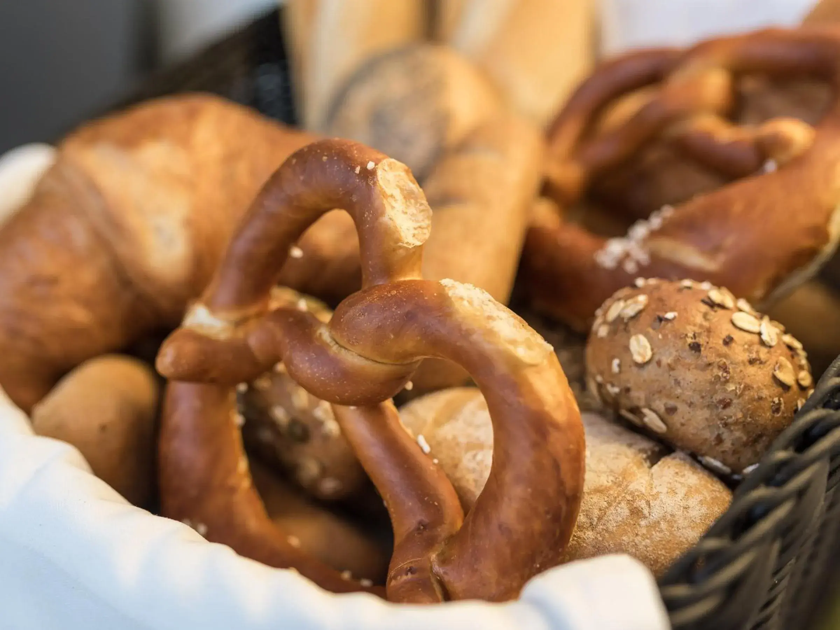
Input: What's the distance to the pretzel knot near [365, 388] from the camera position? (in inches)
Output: About 10.4 inches
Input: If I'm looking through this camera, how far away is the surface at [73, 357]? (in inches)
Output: About 13.5 inches
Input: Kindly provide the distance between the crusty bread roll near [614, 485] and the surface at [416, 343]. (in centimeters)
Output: About 7.3 centimeters
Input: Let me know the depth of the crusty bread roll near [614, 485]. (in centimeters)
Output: About 27.7 centimeters
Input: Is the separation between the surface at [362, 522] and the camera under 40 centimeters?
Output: Yes
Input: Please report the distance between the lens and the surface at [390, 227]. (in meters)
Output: About 0.256 meters
